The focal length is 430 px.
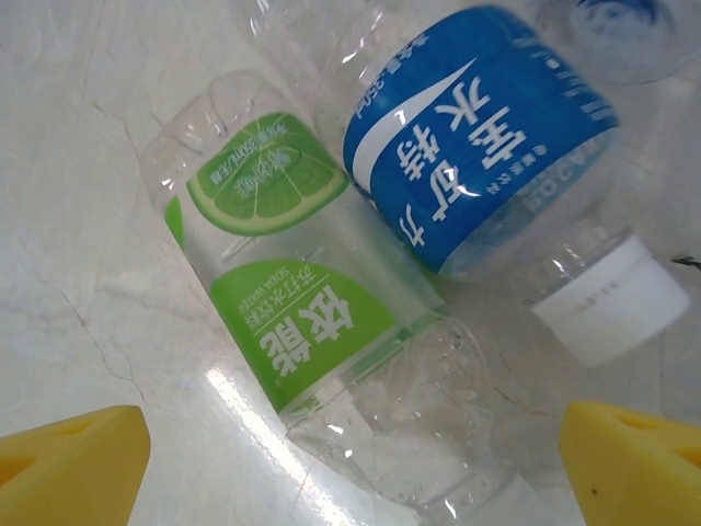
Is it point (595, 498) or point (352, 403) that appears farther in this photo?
point (352, 403)

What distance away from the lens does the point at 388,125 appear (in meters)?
0.11

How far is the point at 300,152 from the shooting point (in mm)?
121

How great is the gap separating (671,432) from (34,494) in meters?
0.10

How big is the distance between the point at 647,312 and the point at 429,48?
0.259ft

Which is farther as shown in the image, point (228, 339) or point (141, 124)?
point (141, 124)

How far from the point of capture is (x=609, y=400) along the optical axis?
135 mm

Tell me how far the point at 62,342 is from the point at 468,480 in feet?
0.64

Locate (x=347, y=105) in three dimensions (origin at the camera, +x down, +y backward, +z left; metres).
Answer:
(-0.066, -0.178, -0.001)

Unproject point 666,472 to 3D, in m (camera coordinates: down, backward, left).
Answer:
(0.031, -0.063, -0.047)

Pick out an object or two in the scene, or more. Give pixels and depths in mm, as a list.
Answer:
- blue-label bottle [483, 175]: 95 mm
- green-label bottle [296, 317]: 110 mm

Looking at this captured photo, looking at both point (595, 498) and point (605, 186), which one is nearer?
point (595, 498)

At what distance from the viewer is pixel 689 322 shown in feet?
0.43

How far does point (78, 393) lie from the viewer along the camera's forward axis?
0.20 m

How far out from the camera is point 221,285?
0.391 ft

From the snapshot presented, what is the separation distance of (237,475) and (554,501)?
11.5cm

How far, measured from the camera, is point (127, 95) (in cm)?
21.7

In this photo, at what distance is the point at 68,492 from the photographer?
7.0cm
